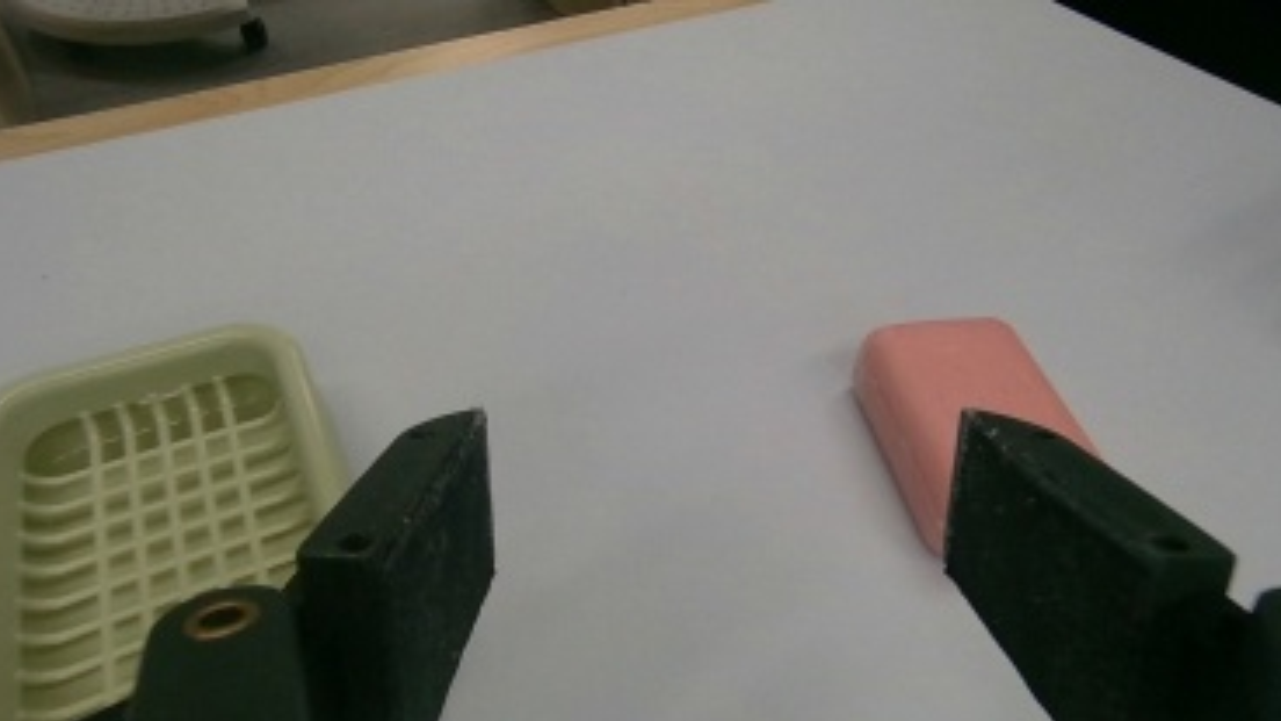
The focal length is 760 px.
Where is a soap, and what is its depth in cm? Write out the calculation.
Location: (948, 384)
Edges: (884, 458), (1036, 360)
Apparent span = √((1036 - 884)² + (458 - 360)²) = 181 px
Physical span ≈ 5.8 cm
Depth = focal length × physical span / apparent span = 760 × 5.8 / 181 = 24.4 cm
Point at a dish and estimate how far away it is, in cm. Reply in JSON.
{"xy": [113, 506], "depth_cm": 20.2}
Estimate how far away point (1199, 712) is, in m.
0.07
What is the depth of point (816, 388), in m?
0.27
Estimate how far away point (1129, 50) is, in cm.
46.4
